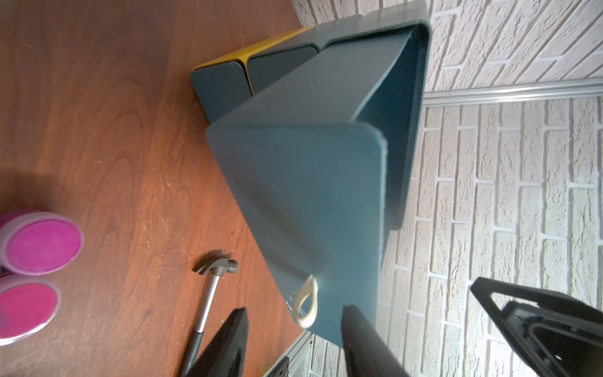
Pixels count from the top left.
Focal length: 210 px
Say how far the tool tip is from the drawer handle. A rough figure will do.

About 2 cm.

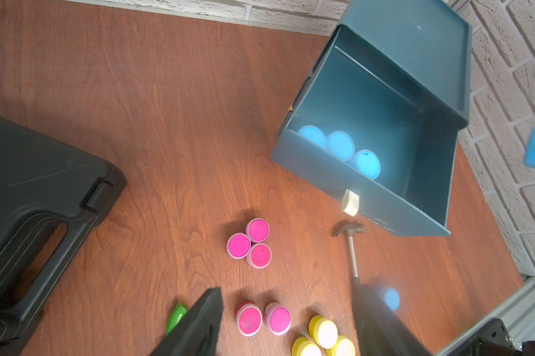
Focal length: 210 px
Say how far the tool tip is from the black case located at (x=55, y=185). A rough figure will do.

About 29 cm.

